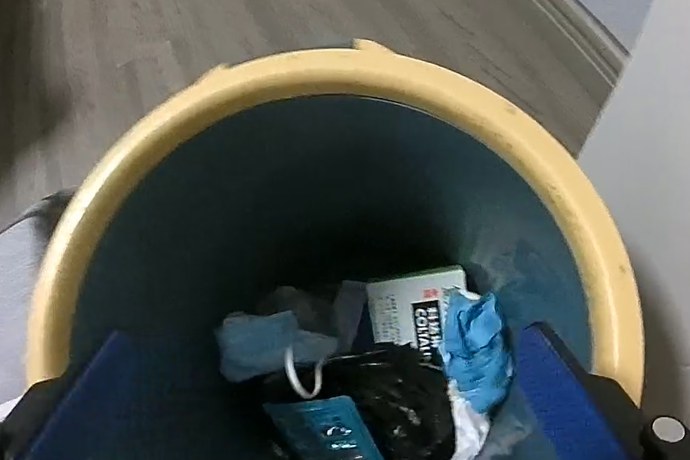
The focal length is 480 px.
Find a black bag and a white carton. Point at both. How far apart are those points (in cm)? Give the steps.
Black bag: at (393, 424), depth ≈ 30.2 cm
White carton: at (409, 306), depth ≈ 33.0 cm
Gap in the image plane ≈ 7.9 cm
Depth gap = 33.0 − 30.2 = 2.8 cm
Straight-line distance = √(gap in the image plane² + depth gap²) = √(7.9² + 2.8²) = 8.4 cm
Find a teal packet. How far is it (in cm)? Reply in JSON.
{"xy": [330, 432], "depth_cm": 30.0}
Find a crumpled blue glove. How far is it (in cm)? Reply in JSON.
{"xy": [475, 349], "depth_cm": 28.6}
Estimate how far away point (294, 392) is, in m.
0.318
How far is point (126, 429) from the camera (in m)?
0.213
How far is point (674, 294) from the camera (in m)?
0.234
